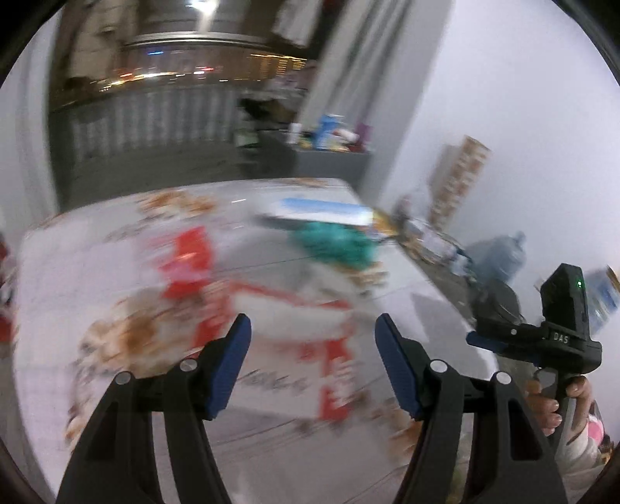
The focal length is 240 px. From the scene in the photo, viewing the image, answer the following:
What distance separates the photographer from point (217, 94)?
5.469 ft

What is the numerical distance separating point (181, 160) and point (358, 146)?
134.7cm

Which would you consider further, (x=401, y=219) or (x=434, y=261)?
(x=401, y=219)

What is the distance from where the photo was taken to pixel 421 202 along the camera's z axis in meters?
1.497

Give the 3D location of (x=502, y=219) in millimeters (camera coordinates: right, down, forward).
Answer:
(1303, -289, 1213)

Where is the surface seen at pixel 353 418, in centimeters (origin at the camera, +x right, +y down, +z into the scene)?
(4.4, 15.8, 20.0)

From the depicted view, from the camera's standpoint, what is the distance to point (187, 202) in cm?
38.1

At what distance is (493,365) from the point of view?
280 millimetres

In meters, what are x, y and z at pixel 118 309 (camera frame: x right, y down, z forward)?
(-0.229, 0.057, 0.215)

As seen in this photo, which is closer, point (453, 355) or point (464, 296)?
point (453, 355)

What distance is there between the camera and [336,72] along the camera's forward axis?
1.053 meters

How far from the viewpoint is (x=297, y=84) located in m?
1.264

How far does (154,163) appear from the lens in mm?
1477

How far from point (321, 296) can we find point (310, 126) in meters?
1.282

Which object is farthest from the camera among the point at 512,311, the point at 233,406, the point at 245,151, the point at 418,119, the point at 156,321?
the point at 245,151

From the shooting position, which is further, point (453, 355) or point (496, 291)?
point (496, 291)

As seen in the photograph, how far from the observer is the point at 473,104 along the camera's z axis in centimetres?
112.6

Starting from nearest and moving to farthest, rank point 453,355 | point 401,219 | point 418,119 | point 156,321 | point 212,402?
point 212,402 < point 156,321 < point 453,355 < point 418,119 < point 401,219

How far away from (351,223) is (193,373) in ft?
1.044

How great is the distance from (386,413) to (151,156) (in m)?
2.217

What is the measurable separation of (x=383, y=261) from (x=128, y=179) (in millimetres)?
1747

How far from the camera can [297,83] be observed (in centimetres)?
126.6

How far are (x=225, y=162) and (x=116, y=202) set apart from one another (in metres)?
1.518
